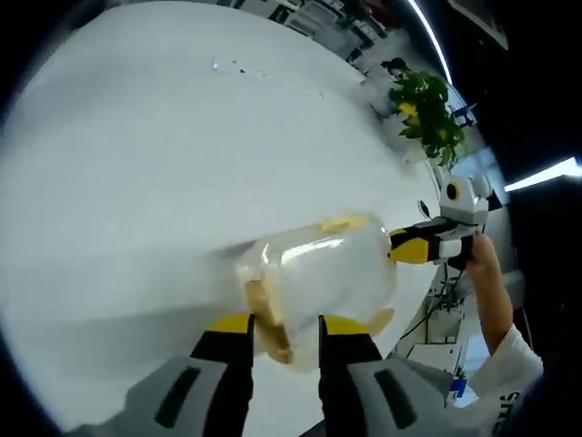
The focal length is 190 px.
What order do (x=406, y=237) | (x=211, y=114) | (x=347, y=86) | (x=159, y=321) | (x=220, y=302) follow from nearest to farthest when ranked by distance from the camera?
1. (x=159, y=321)
2. (x=220, y=302)
3. (x=211, y=114)
4. (x=406, y=237)
5. (x=347, y=86)

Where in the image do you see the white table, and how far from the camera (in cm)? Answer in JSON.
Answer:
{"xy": [164, 146], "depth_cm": 15.2}

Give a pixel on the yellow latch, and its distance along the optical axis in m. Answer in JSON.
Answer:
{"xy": [265, 314], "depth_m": 0.103}

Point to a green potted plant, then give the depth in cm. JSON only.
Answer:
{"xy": [426, 100], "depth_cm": 38.1}

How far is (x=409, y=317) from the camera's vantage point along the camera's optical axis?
0.358 meters

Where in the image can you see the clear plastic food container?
(327, 269)

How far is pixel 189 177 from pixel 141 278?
0.103 metres

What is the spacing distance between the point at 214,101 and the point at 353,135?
31.2cm

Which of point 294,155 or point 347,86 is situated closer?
point 294,155

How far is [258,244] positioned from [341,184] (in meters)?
0.187

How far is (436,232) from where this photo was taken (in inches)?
8.25

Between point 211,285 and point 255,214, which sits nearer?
point 211,285

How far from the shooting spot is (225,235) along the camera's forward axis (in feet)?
0.565

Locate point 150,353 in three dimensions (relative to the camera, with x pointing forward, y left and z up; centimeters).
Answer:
(10.2, 11.7, -10.8)

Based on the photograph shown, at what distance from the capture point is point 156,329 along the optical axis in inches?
4.46

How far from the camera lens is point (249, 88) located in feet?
0.786

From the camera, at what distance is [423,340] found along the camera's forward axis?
1.980 m

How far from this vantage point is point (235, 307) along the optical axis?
16.0 centimetres

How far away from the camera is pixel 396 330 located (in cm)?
31.2

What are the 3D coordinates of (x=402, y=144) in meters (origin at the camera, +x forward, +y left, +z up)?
(0.550, -0.404, 0.288)

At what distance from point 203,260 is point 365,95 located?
820 mm
